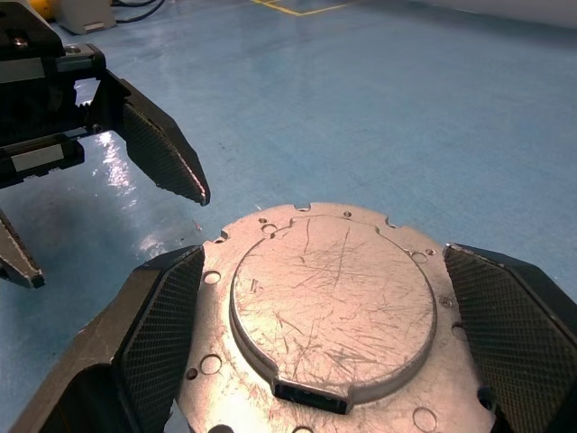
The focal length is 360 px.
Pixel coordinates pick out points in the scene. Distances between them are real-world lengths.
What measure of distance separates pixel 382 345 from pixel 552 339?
0.104ft

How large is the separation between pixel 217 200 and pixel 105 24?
22.57 inches

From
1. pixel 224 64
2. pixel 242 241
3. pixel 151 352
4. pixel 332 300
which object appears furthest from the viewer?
pixel 224 64

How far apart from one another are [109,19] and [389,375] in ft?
2.39

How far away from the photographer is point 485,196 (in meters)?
0.20

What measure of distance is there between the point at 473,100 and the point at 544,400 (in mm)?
290

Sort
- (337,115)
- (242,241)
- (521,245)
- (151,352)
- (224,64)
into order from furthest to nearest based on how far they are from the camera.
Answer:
(224,64), (337,115), (521,245), (242,241), (151,352)

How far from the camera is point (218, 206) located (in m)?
0.21

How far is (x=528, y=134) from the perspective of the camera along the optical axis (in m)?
0.25

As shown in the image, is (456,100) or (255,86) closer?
(456,100)

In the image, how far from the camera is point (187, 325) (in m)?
0.09

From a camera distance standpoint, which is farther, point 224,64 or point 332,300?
point 224,64

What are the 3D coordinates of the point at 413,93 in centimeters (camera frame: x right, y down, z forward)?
(11.5, -10.9, 31.5)

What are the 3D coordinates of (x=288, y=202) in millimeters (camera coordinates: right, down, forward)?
(3, -8, 210)

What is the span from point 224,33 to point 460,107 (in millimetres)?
375

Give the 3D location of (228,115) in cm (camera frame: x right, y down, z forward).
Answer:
(-4.8, -8.8, 31.0)

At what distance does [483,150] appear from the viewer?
0.24 meters

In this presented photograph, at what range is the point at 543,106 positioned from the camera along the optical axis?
0.918 feet

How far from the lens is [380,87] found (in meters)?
0.33

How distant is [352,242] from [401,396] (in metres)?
0.04

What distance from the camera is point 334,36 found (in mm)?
467

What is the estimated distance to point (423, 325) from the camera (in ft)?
0.28
